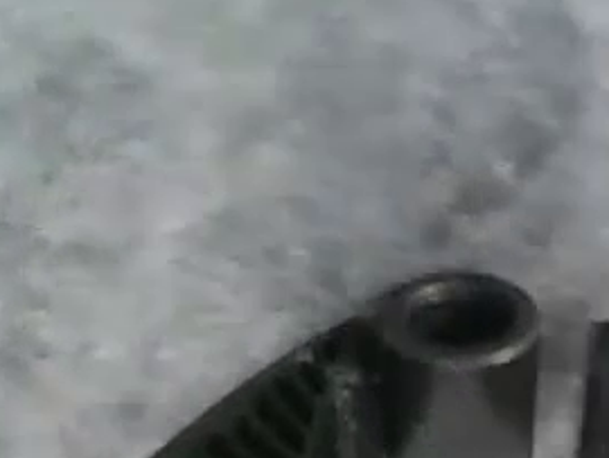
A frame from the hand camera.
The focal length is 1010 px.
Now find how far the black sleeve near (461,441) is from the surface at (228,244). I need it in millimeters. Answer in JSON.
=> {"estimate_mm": 33}
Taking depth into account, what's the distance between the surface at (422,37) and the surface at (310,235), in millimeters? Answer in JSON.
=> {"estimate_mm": 25}
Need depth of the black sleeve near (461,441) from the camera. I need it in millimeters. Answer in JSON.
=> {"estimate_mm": 109}
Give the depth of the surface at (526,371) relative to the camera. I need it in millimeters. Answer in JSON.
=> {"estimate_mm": 106}
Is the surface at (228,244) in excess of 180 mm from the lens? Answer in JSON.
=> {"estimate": false}
